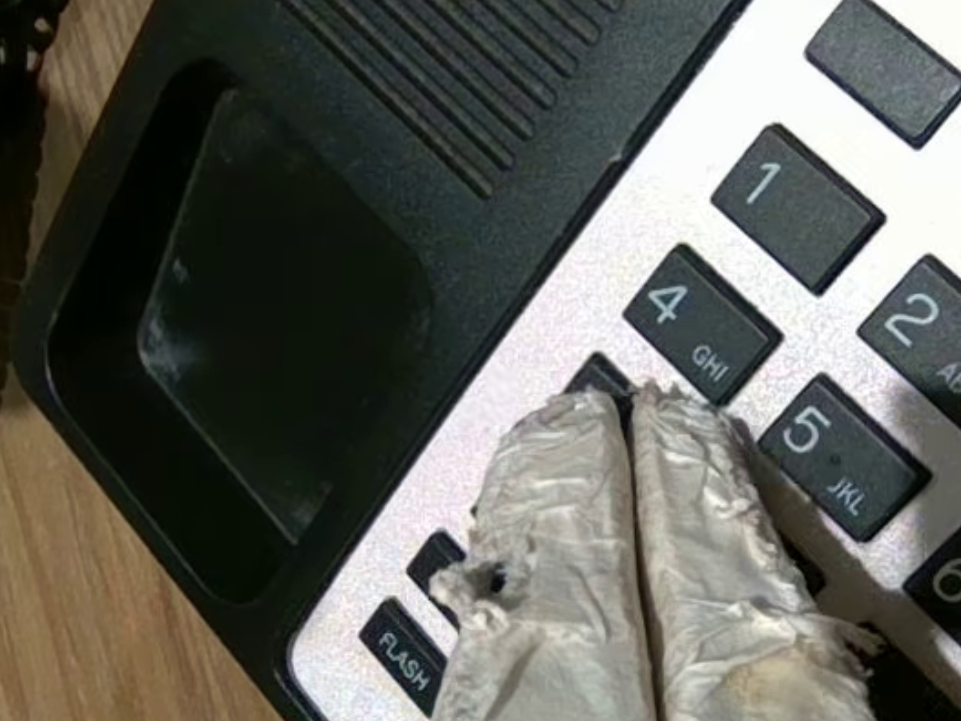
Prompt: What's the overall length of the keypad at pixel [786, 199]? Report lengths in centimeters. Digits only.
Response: 1.5

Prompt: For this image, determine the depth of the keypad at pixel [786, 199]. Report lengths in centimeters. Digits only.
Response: 11.6

